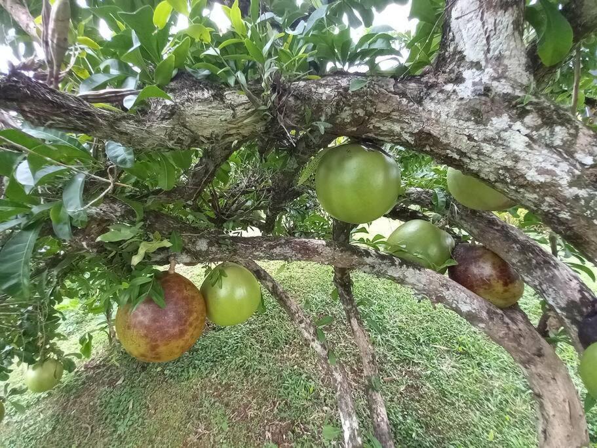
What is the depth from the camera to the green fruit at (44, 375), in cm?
135.5
